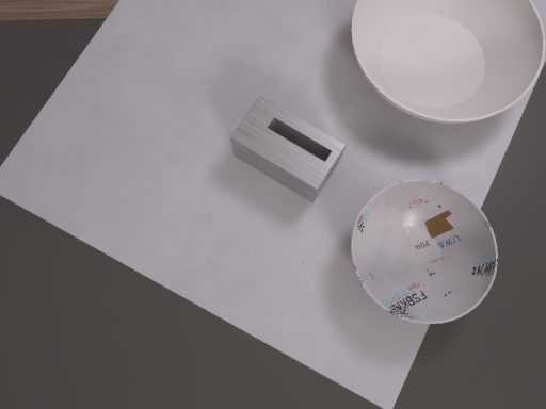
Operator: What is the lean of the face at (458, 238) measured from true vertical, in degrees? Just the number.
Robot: 48
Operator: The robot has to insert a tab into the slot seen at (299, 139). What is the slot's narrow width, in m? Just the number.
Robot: 0.012
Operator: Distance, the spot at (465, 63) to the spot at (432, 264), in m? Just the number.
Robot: 0.217
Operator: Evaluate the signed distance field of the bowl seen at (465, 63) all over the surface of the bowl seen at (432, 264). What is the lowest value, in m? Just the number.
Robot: 0.057
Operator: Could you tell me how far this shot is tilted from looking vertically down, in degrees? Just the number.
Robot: 15
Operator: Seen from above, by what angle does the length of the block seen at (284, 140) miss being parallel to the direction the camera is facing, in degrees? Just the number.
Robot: 58
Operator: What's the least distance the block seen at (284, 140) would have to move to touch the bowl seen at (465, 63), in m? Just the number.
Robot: 0.059
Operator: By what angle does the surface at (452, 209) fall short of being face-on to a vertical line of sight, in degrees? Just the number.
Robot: 56
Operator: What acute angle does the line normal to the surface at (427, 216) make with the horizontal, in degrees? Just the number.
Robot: 52
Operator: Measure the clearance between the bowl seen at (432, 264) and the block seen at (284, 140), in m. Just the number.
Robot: 0.042
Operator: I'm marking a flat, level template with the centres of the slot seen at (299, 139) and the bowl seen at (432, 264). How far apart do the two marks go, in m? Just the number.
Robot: 0.146
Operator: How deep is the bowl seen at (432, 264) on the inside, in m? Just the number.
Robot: 0.043
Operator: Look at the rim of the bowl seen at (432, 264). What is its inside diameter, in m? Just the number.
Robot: 0.121
